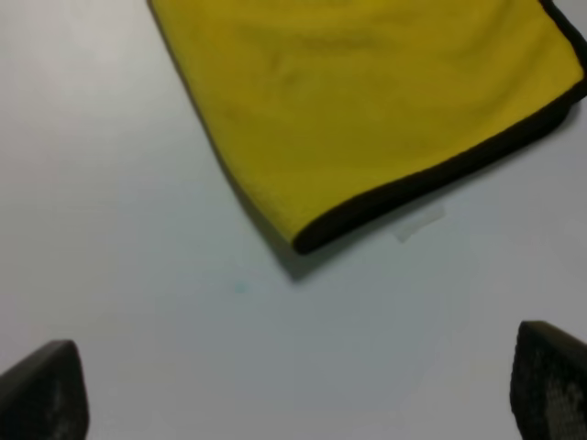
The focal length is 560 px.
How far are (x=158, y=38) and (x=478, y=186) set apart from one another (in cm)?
21.2

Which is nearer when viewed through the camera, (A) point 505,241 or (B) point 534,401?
(B) point 534,401

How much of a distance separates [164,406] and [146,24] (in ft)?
0.661

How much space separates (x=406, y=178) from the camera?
308mm

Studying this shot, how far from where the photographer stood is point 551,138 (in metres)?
0.379

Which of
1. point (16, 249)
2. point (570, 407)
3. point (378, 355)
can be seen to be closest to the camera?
point (570, 407)

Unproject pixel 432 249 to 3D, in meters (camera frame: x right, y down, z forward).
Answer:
(0.083, 0.018, 0.339)

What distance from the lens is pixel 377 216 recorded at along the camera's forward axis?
329 millimetres

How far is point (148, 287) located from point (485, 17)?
260 mm

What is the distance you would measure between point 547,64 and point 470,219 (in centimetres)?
10.9

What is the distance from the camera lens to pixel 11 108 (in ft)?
0.917

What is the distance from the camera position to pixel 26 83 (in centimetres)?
28.4

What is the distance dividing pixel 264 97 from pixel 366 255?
10.7 cm

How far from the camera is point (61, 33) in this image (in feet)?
0.962

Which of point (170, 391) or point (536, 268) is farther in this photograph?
point (536, 268)

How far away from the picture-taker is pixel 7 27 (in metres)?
0.286

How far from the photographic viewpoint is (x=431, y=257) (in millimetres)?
338

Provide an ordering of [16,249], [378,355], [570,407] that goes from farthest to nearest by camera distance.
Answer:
[378,355], [16,249], [570,407]

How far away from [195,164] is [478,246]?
0.591ft

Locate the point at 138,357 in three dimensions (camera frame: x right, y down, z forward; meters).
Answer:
(-0.077, 0.067, 0.277)

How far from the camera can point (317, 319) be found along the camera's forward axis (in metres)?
0.309

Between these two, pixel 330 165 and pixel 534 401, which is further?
pixel 330 165

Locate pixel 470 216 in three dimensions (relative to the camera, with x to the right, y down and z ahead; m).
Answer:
(0.109, -0.003, 0.351)
